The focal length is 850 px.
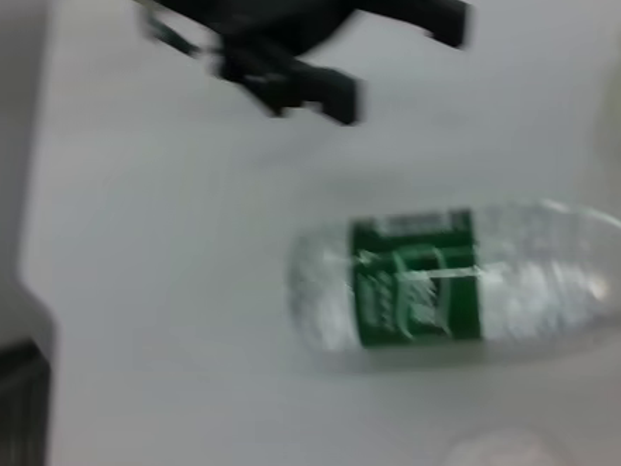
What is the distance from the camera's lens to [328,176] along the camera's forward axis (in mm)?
507

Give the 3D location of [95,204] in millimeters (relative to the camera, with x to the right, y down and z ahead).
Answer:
(-133, -18, 532)

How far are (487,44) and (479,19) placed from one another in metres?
0.038

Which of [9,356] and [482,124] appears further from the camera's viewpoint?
[9,356]

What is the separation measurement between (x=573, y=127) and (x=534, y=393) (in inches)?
7.79

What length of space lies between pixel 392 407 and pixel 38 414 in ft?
3.544

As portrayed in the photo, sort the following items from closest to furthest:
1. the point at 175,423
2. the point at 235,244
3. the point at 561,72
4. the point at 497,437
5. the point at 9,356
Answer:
the point at 497,437
the point at 175,423
the point at 235,244
the point at 561,72
the point at 9,356

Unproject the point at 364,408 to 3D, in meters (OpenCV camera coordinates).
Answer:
(0.024, 0.077, 0.376)

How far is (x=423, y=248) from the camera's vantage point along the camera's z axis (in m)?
0.363

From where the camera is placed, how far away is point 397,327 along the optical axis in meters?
0.361

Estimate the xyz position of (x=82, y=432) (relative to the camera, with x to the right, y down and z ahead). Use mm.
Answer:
(-104, 92, 398)

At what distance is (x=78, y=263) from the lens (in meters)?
0.492

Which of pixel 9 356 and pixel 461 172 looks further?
pixel 9 356

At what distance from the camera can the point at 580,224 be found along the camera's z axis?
0.375 meters

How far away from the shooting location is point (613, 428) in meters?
0.340

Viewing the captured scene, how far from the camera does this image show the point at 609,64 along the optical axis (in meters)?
0.542

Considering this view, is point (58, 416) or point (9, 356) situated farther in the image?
point (9, 356)

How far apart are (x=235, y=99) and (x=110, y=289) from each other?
0.186 metres

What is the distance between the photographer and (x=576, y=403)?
352 millimetres

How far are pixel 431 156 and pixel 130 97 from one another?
0.802 feet

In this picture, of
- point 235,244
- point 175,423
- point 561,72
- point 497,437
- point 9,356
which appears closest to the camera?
point 497,437

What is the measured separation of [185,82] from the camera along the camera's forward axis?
0.629 meters

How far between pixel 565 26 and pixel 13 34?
523 millimetres
